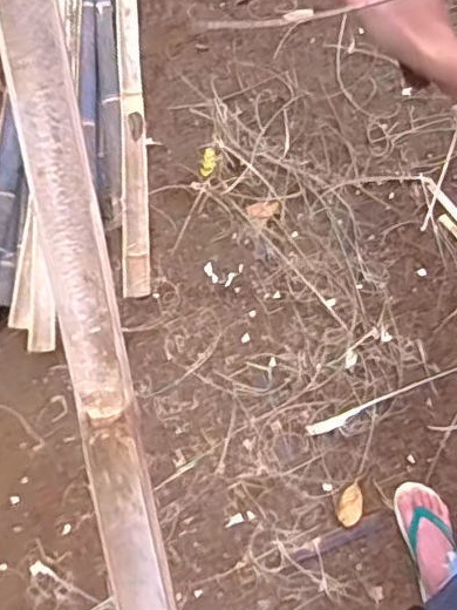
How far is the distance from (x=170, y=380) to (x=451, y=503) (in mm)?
701

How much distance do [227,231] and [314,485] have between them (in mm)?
662

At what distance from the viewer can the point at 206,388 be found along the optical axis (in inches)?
65.10

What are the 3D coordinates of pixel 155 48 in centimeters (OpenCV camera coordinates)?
(-22.9, -80.1, 204.9)

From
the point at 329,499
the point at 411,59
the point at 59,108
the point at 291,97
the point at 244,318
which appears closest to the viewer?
the point at 59,108

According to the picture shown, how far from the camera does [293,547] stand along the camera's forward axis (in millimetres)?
1478

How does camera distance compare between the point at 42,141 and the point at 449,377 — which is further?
the point at 449,377

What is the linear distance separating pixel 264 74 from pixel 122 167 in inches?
19.56

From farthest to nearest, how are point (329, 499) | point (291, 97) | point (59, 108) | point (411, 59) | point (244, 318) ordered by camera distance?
point (291, 97) > point (244, 318) > point (329, 499) > point (411, 59) > point (59, 108)

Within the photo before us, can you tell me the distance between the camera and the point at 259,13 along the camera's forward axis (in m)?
2.039

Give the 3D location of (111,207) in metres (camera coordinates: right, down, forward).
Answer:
(-0.309, -0.274, 1.861)

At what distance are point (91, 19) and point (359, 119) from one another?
0.900 meters

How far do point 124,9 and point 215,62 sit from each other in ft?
1.266

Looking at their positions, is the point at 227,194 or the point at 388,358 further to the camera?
the point at 227,194

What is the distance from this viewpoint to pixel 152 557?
47.9 centimetres

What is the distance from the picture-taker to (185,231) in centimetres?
178.6

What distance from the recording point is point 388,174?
1743 mm

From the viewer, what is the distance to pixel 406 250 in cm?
167.4

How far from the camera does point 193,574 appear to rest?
1.512 meters

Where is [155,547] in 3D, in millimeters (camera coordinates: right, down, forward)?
(-44, 155, 478)

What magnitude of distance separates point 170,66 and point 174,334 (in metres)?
0.851

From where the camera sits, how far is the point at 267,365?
5.373 feet

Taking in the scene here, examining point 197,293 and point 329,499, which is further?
point 197,293
